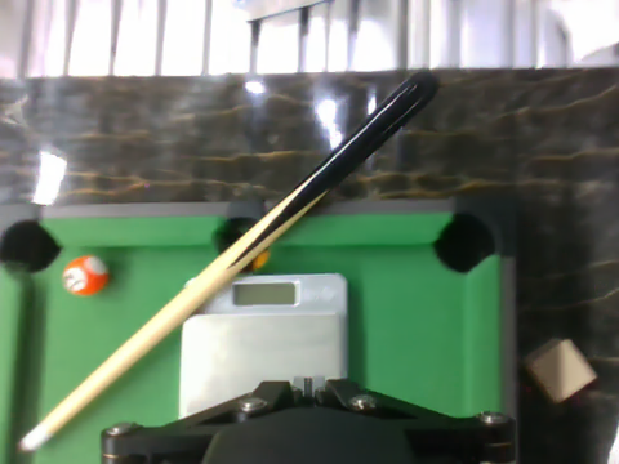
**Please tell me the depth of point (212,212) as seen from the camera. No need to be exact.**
15 inches

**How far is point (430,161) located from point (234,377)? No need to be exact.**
8 inches

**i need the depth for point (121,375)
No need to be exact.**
15 inches

